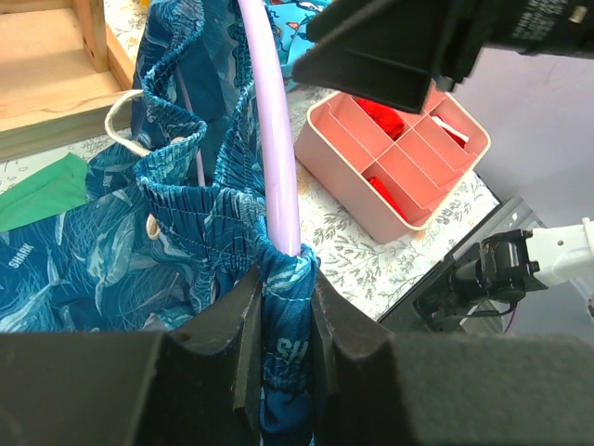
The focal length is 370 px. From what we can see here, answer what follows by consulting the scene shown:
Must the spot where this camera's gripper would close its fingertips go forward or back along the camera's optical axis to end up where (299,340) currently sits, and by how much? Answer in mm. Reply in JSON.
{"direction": "back", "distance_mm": 42}

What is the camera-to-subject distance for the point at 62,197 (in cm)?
40.6

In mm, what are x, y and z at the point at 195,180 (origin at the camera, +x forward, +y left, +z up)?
(206, 53, 26)

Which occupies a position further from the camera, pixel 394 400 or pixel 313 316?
pixel 313 316

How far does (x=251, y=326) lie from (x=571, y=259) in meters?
0.48

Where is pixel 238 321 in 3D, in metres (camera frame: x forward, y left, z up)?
(0.085, 0.012, -0.022)

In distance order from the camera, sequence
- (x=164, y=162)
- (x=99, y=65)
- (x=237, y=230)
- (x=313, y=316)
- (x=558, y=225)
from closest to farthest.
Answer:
(x=313, y=316), (x=237, y=230), (x=164, y=162), (x=99, y=65), (x=558, y=225)

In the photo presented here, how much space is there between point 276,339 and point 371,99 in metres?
0.16

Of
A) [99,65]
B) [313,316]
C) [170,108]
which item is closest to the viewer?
[313,316]

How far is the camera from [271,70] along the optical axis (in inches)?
5.30

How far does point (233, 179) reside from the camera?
168 millimetres

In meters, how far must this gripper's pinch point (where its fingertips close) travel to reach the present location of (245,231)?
0.02

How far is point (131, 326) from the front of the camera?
288 mm

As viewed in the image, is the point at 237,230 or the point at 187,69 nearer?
the point at 237,230

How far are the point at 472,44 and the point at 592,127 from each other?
0.59 m

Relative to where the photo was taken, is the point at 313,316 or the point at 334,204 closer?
the point at 313,316

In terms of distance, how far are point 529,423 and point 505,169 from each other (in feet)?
2.76

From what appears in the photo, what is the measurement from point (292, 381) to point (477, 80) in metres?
0.76

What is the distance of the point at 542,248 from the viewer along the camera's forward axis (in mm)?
445

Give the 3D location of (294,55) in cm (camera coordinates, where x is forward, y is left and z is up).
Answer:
(48.4, -0.7, 22.8)

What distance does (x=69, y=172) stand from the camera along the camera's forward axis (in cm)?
43.3

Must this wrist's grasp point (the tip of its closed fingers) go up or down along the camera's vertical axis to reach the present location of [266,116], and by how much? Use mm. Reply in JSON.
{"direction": "up", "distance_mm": 57}

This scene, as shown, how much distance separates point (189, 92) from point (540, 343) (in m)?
0.22

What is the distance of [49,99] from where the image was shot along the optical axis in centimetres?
47.2

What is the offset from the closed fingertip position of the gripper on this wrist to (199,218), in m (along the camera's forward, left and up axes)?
(0.019, 0.041, 0.021)

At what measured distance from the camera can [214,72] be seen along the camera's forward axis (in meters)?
0.21

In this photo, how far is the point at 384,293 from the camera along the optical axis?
1.779 feet
